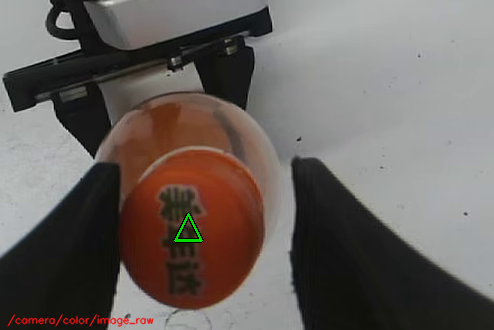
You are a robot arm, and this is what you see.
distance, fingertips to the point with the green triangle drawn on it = 15 mm
